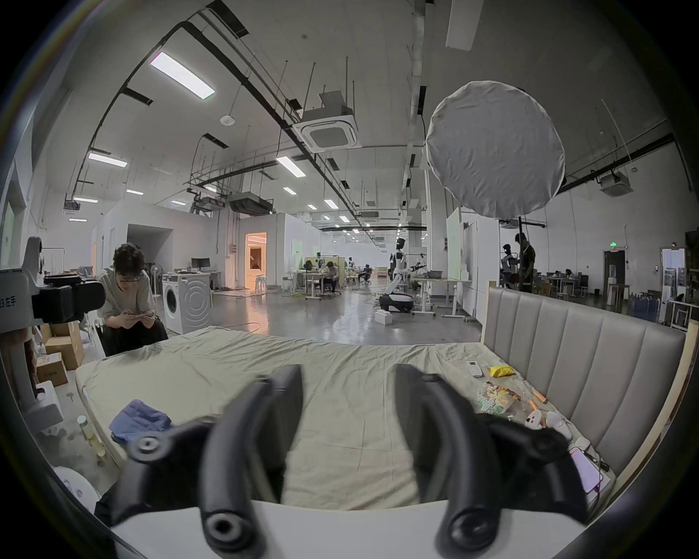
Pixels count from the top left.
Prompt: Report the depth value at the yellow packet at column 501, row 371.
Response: 0.67 meters

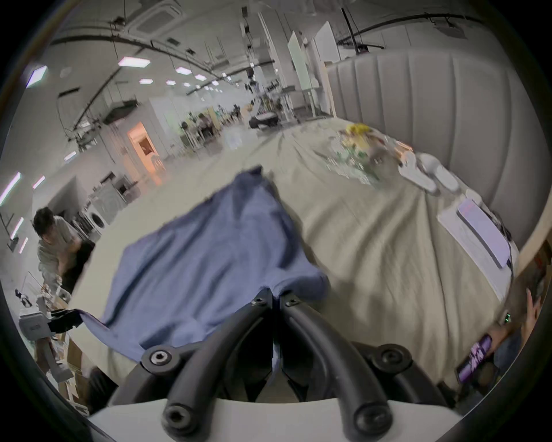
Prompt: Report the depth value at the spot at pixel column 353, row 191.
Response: 0.34 meters

